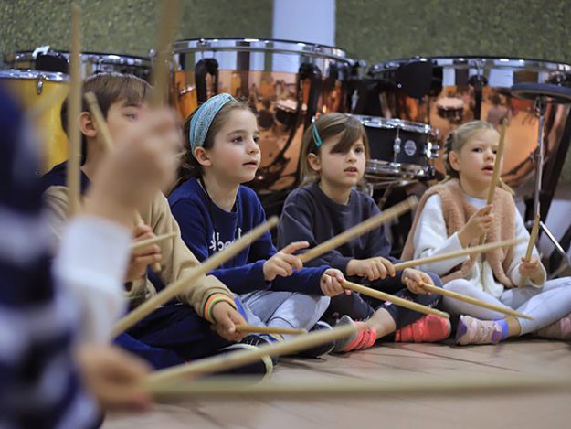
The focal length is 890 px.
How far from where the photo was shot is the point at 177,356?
1623 millimetres

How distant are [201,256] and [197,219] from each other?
3.4 inches

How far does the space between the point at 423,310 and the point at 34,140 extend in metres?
1.48

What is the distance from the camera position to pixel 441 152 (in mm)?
3238

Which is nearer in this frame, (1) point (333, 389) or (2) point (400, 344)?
(1) point (333, 389)

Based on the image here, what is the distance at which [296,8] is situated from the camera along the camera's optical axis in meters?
3.75

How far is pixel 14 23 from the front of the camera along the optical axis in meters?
3.80

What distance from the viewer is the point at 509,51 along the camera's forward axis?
4523mm

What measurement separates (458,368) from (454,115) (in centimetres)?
155

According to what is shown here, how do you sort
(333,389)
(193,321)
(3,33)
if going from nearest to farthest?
(333,389)
(193,321)
(3,33)

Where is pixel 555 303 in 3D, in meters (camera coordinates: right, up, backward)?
(0.70, -0.23, -2.34)

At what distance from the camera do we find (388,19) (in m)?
4.59

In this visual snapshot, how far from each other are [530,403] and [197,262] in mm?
636

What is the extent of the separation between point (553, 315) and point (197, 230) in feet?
3.39

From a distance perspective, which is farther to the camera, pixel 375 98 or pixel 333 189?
pixel 375 98

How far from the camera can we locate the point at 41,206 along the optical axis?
1.36 feet

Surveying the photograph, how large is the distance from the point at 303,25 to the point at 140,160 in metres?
3.33

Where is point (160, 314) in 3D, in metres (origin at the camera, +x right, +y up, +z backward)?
(-0.24, -0.19, -1.69)

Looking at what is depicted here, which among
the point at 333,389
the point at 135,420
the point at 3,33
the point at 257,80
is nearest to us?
the point at 333,389

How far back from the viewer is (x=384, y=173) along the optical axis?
299 cm

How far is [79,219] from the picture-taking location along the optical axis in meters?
0.54

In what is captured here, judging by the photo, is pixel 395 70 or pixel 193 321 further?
pixel 395 70

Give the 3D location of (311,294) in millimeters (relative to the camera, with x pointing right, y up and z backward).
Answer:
(58, -184, -2042)
